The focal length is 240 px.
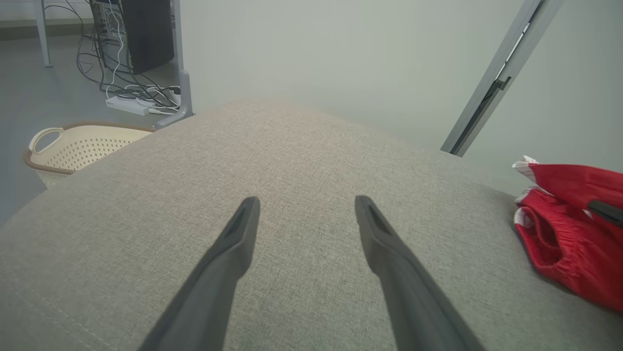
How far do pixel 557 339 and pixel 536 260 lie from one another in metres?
0.071

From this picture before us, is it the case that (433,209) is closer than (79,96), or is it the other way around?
(433,209)

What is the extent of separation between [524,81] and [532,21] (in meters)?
0.134

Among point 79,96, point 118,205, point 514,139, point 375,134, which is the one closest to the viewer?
point 118,205

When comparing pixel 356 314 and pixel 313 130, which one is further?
pixel 313 130

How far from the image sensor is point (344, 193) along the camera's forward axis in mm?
263

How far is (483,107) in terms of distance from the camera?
2.097 ft

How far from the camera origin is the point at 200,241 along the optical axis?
193 millimetres

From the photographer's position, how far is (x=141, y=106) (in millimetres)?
1097

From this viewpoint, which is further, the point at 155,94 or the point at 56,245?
the point at 155,94

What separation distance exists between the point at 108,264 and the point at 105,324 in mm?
44

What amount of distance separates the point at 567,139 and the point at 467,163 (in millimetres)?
447

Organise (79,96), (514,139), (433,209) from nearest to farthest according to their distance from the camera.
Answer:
(433,209) < (514,139) < (79,96)

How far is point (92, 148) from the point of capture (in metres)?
0.700

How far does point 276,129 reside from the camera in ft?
1.186

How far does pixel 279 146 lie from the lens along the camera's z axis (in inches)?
12.63

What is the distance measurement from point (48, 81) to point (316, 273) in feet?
5.586

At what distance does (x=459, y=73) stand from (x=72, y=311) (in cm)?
80.2

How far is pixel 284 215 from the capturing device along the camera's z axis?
22.5 cm

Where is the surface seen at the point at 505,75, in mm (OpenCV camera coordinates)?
(490, -276, 585)

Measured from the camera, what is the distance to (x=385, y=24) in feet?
1.997

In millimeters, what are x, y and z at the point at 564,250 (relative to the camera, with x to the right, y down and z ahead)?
(228, 59, 203)

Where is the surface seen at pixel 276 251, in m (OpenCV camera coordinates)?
(-0.028, 0.054, 0.196)
